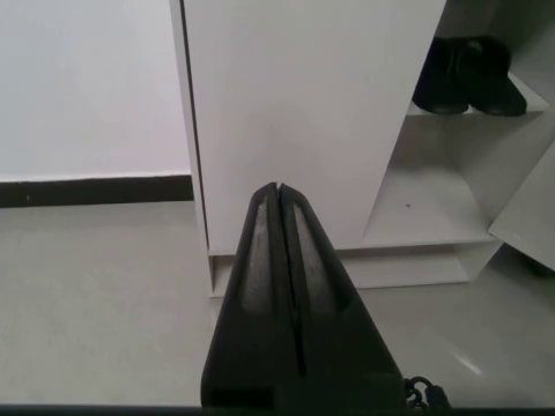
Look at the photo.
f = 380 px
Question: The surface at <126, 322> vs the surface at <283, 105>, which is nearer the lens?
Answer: The surface at <283, 105>

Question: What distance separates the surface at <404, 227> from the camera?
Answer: Around 52.4 centimetres

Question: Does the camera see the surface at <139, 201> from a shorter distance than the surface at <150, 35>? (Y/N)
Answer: N

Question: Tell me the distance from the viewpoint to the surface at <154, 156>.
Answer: Around 63.0 centimetres

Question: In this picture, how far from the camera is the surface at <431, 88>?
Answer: Around 46.8 centimetres

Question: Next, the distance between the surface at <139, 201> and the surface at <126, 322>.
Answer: Around 23.2 centimetres

